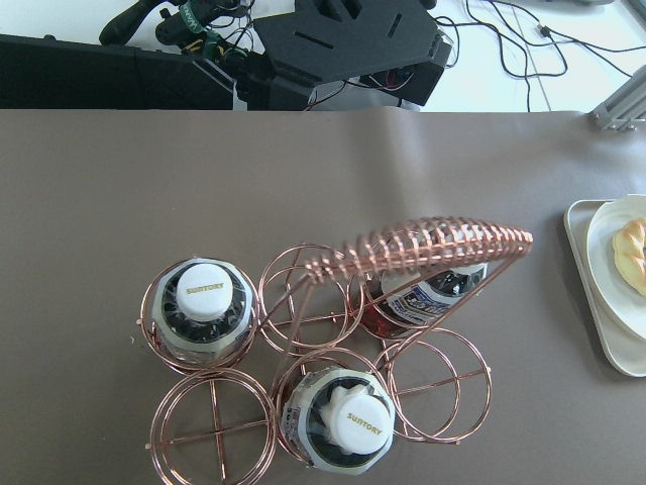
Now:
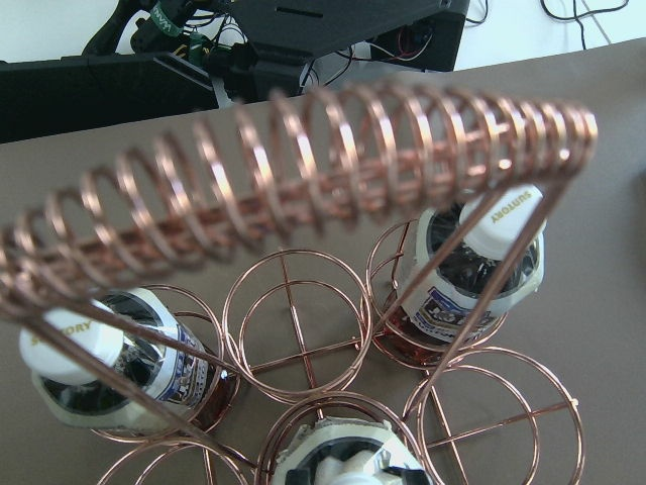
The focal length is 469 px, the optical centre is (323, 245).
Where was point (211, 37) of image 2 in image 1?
[224, 37]
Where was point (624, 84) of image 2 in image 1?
[552, 145]
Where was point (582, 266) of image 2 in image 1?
[503, 280]
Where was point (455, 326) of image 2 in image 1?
[422, 312]
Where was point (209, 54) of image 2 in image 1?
[225, 54]
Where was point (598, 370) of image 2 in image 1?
[502, 355]
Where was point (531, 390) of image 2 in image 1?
[455, 365]
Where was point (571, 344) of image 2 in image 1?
[487, 335]
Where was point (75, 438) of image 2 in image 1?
[107, 368]
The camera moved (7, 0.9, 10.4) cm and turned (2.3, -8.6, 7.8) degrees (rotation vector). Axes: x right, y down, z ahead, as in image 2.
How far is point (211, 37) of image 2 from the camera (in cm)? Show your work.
In image 1: (224, 37)
Lens distortion: small
Without the rotation = (224, 37) rotated by (-2.3, 8.6, -7.8) degrees = (272, 74)
Shift in x = 272 − 211 = 61 px
Pixels from centre = 272 − 323 = -51 px
Depth = (focal length × move right − pixels from centre × move ahead) ÷ shift = (469 × 7 − (-51) × 10.4) ÷ 61 = (3283 − (-530.4)) ÷ 61 = 3813.4 ÷ 61 = 62.5 cm
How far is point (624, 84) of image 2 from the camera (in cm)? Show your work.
In image 1: (552, 145)
Lens distortion: small
Without the rotation = (552, 145) rotated by (-2.3, 8.6, -7.8) degrees = (627, 119)
Shift in y = 119 − 84 = 35 px
Pixels from centre = 119 − 245 = -126 px
Depth = (focal length × move down − pixels from centre × move ahead) ÷ shift = (469 × 0.9 − (-126) × 10.4) ÷ 35 = (422.1 − (-1310.4)) ÷ 35 = 1732.5 ÷ 35 = 49.5 cm
